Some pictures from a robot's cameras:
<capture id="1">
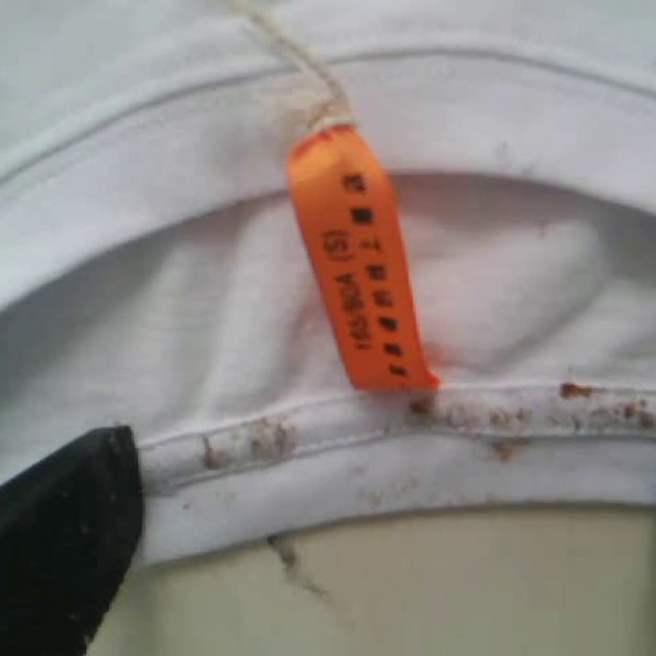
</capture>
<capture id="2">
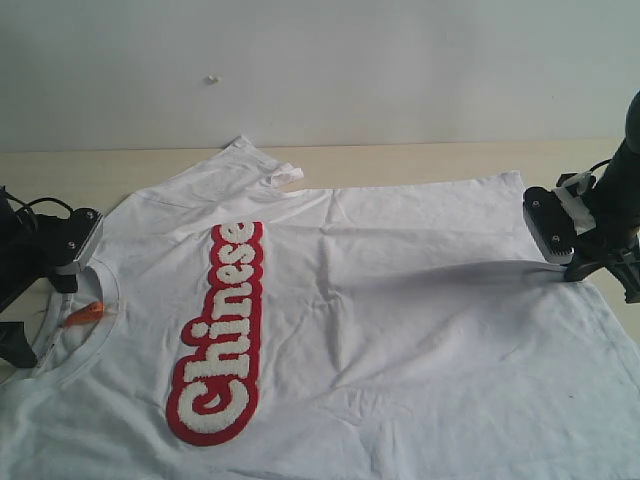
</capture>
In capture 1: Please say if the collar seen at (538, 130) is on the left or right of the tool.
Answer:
right
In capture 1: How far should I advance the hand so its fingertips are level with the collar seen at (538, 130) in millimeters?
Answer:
about 10 millimetres
